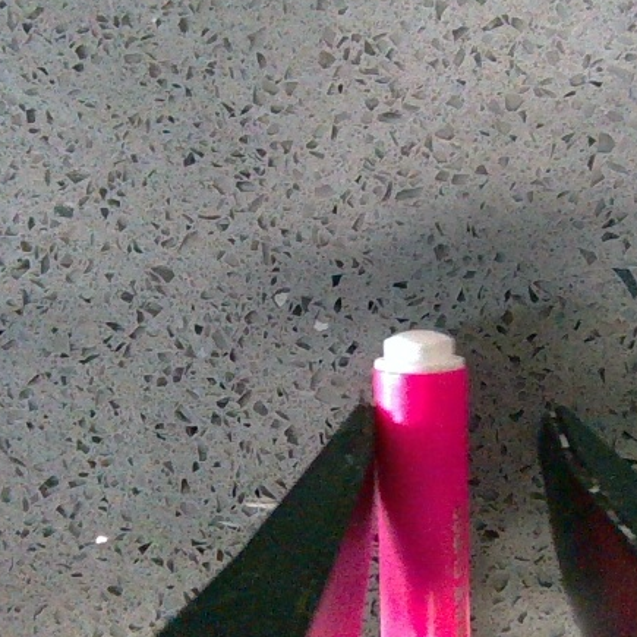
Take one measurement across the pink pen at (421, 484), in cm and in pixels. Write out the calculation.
Physical size ≈ 1.4 cm
Opposite edges: (376, 485), (465, 484)
Size in the image = √((465 − 376)² + (485 − 484)²) = 89 px
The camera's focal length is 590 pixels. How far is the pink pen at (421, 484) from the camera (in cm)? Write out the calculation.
Distance from the camera = focal length × physical size / size in the image = 590 × 1.4 / 89 = 9.3 cm
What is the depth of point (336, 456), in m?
0.09
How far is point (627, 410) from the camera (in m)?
0.10
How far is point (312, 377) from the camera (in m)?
0.11
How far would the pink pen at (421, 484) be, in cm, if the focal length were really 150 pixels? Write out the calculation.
Distance from the camera = focal length × physical size / size in the image = 150 × 1.4 / 89 = 2.4 cm
